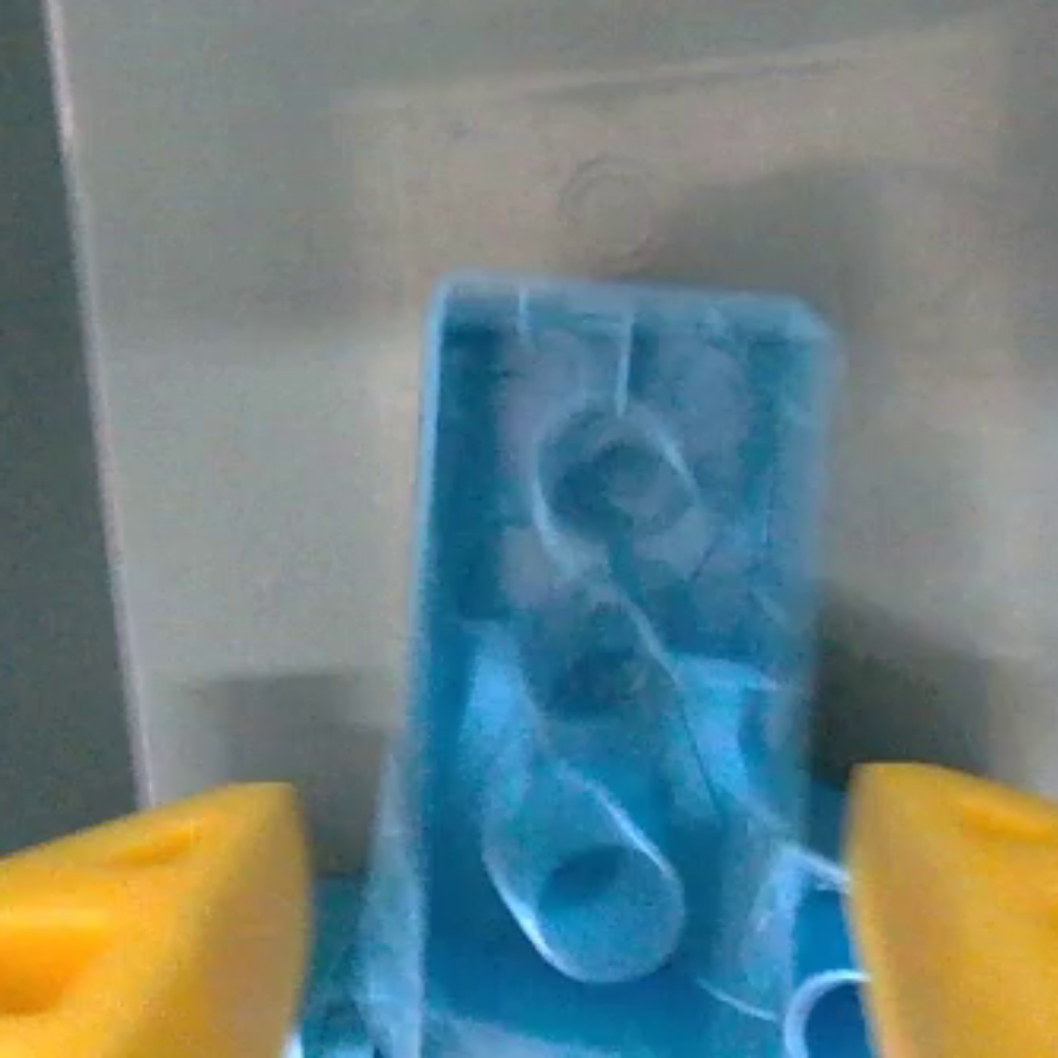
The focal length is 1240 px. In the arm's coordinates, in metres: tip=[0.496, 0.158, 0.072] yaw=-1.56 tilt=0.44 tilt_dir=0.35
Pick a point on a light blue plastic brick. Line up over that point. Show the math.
Light blue plastic brick: at (606, 647)
Where the gripper would land: (637, 664)
Offset right in the picture ≈ 0.000 m
Offset up in the picture ≈ 0.009 m
Picture right, in the arm's axes = (cos(yaw), sin(yaw)) = (cos(-1.56), sin(-1.56)) = (0.011, -1.000)
Picture up, in the arm's axes = (-sin(yaw), cos(yaw)) = (1.000, 0.011)
Move = offset right × picture right + offset up × picture up = 0.000 × (0.011, -1.000) + 0.009 × (1.000, 0.011) = (0.009, 0.000) m
Goal = tip + move = (0.496, 0.158) + (0.009, 0.000) = (0.505, 0.158) m
Distance to move = √(0.009² + 0.000²) = 0.009 m
Already lined up (within 0.02 m)? 0.009 < 0.02, so yes
